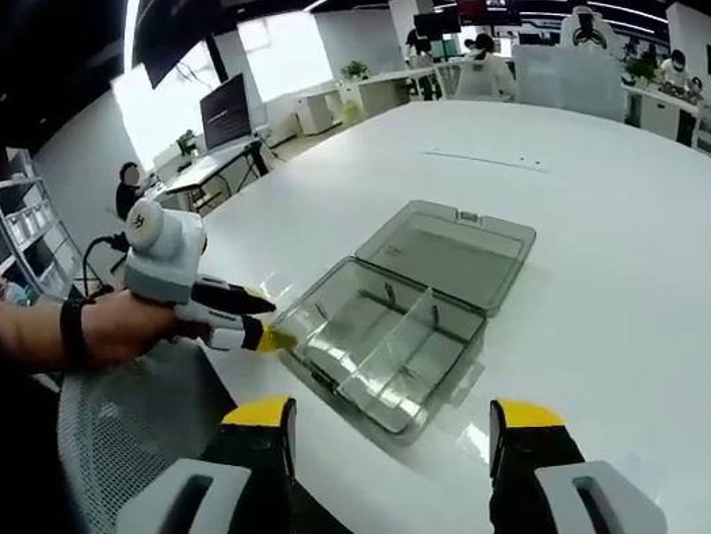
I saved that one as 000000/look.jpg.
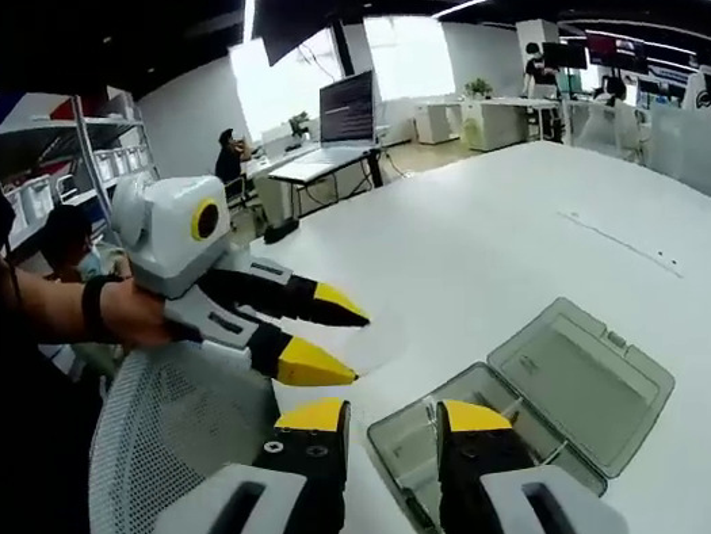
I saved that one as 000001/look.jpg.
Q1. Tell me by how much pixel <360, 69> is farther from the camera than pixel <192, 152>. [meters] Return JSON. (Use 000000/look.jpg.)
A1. {"estimate_m": 1.506}

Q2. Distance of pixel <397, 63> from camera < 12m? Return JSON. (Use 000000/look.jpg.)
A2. {"estimate": true}

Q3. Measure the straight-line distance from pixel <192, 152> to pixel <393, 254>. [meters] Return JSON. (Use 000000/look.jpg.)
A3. {"estimate_m": 2.808}

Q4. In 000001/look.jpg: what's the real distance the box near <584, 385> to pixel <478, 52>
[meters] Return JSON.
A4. {"estimate_m": 6.361}

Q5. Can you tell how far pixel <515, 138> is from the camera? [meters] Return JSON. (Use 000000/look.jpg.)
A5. {"estimate_m": 0.563}

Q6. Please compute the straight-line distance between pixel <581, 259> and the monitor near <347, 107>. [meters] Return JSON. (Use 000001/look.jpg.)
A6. {"estimate_m": 0.823}

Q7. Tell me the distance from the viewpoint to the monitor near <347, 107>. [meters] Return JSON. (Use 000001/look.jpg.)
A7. {"estimate_m": 0.854}

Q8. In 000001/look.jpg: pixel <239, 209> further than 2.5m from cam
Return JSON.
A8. {"estimate": true}

